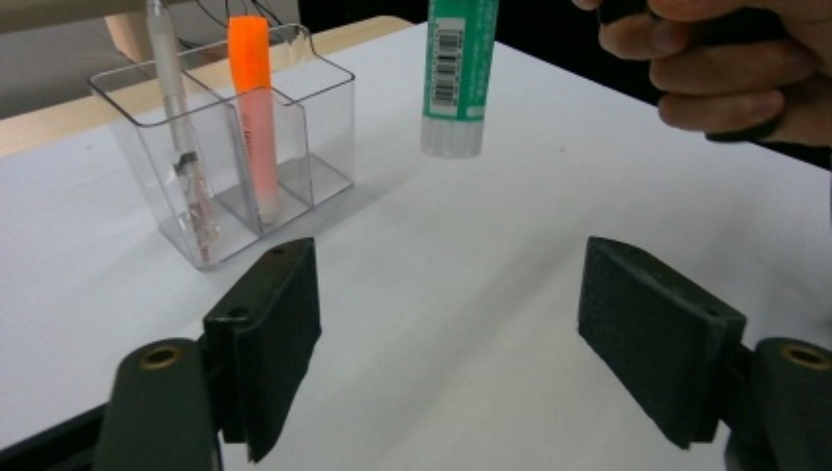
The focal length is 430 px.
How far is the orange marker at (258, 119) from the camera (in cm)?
23.6
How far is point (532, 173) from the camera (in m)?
0.358
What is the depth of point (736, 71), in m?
0.161
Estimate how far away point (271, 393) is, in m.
0.071
